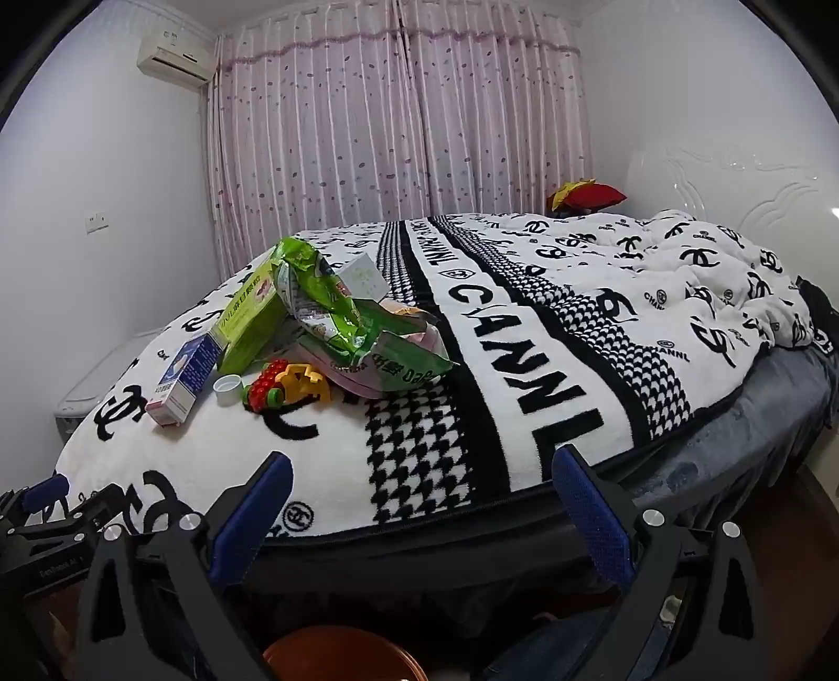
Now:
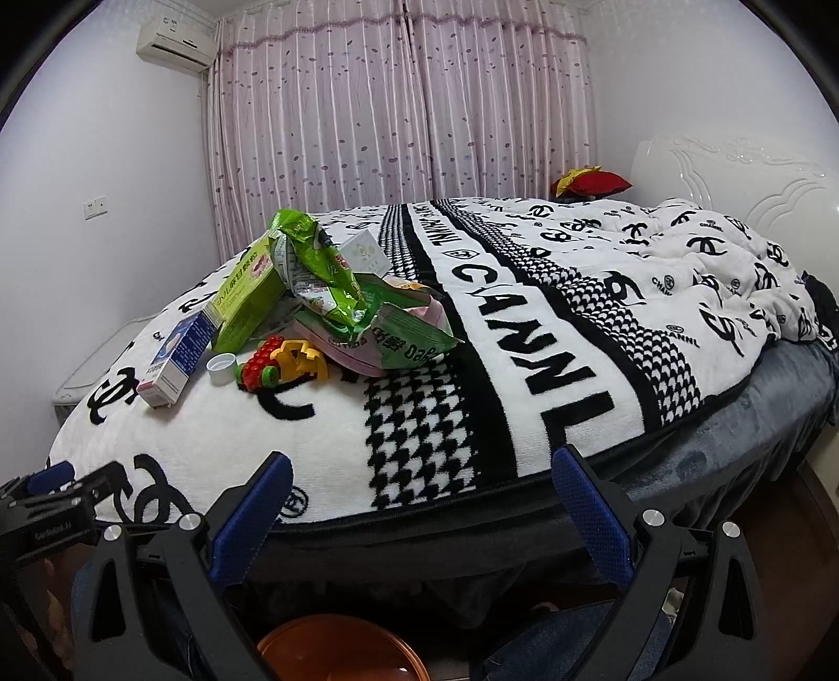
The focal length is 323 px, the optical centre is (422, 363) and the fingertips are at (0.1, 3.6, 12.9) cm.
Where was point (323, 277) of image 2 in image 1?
[324, 304]
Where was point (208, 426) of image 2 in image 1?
[216, 445]
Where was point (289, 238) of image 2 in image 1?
[292, 267]
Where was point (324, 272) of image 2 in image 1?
[325, 299]
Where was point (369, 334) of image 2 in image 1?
[369, 360]
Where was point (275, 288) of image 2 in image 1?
[278, 313]
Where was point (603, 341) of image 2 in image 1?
[594, 359]
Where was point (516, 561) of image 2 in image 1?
[514, 572]
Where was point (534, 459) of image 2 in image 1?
[525, 475]
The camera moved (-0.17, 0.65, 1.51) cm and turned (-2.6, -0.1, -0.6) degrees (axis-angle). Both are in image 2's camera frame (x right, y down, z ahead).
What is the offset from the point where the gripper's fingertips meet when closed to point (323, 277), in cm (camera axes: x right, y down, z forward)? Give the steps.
In image 1: (324, 304)
Lens distortion: too large to triangulate
Estimated depth ~ 24.9 cm
Right of the camera ~ -8.1 cm
Down from the camera ~ -7.1 cm
Offset = (right, down, depth) - fingertips = (-8.1, -7.1, 24.9) - (0.1, 3.6, 12.9) = (-8.2, -10.7, 12.0) cm
Would the fingertips close on that exact spot? no
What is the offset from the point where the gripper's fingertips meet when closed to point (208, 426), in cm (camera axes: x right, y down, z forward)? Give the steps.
In image 1: (216, 445)
Lens distortion: too large to triangulate
Estimated depth ~ 23.1 cm
Right of the camera ~ -18.5 cm
Down from the camera ~ 5.4 cm
Offset = (right, down, depth) - fingertips = (-18.5, 5.4, 23.1) - (0.1, 3.6, 12.9) = (-18.6, 1.8, 10.2) cm
Would the fingertips close on that exact spot? no
